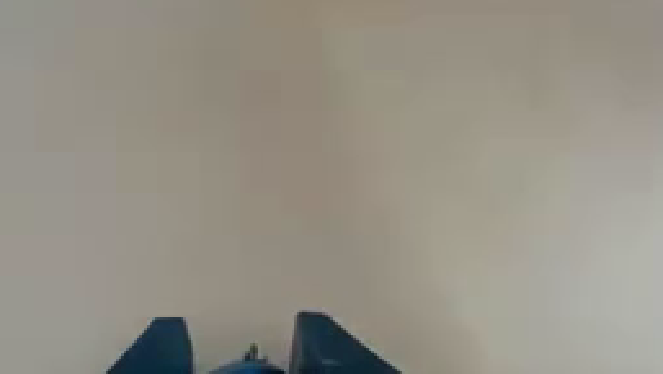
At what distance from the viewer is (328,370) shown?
8.8 cm

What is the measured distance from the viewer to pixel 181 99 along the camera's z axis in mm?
138

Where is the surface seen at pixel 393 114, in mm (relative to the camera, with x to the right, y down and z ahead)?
(9, -12, 144)

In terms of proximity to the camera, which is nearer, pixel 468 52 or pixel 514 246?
pixel 514 246

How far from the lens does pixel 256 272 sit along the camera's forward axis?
12.4 centimetres

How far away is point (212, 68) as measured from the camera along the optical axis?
0.142 metres

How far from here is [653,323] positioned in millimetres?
131

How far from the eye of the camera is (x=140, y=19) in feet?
0.479

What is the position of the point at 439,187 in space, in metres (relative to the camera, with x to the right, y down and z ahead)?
(0.016, 0.000, 0.138)

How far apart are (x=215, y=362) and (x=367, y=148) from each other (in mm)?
45

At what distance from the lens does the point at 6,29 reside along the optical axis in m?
0.139

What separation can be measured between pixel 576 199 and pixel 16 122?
0.090 m

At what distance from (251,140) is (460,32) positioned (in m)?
0.046

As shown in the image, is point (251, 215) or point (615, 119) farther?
point (615, 119)

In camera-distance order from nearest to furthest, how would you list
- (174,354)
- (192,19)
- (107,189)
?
(174,354) → (107,189) → (192,19)

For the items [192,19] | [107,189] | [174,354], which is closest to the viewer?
[174,354]

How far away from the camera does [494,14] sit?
16.0 cm

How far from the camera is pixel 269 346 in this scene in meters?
0.118

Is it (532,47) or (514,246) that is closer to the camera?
(514,246)

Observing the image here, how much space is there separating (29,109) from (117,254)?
0.031 metres

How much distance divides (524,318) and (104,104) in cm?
7.3

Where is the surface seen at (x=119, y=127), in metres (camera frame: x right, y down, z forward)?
(-0.034, -0.010, 0.133)
